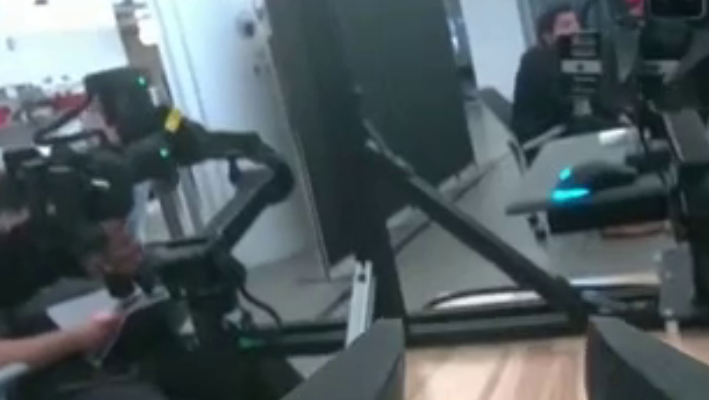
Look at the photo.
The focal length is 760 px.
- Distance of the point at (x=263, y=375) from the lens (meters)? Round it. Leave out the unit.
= 0.9
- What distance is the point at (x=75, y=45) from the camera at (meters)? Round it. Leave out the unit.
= 4.5
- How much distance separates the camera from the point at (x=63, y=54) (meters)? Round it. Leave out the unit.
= 4.5
